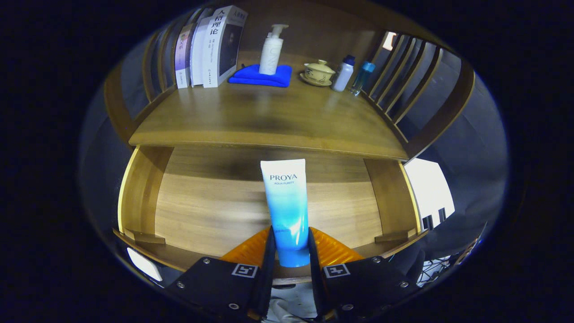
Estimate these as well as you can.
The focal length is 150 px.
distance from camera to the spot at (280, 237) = 4.7 inches
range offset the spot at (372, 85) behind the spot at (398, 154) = 3.3 inches
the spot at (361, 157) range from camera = 8.6 inches
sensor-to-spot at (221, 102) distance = 8.8 inches
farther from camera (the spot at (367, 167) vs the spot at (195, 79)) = The spot at (367, 167)
